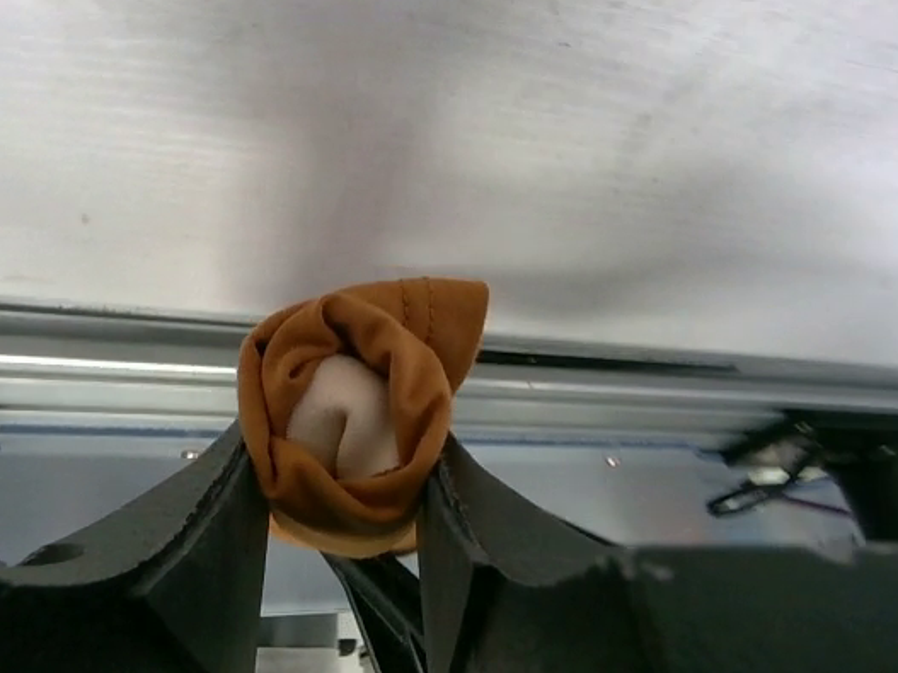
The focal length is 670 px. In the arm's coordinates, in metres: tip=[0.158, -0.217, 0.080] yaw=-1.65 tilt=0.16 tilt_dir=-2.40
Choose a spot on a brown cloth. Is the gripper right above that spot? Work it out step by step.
Brown cloth: pixel (411, 327)
Where the gripper would land: (326, 189)
Offset right in the image: about 0.014 m
Offset up in the image: about 0.021 m (measured in the arm's xy plane; from this camera angle, the point appears below the landing spot)
Image right, in the arm's axes = (cos(yaw), sin(yaw)) = (cos(-1.65), sin(-1.65)) = (-0.079, -0.997)
Image up, in the arm's axes = (-sin(yaw), cos(yaw)) = (0.997, -0.079)
Move = offset right * image right + offset up * image up = 0.014 * (-0.079, -0.997) + 0.021 * (0.997, -0.079) = (0.020, -0.016) m
Goal = tip + move = (0.158, -0.217) + (0.020, -0.016) = (0.178, -0.233) m
Length of the move = sqrt(0.020^2 + (-0.016)^2) = 0.026 m
Lined up (within 0.02 m)? 0.026 >= 0.02, so no
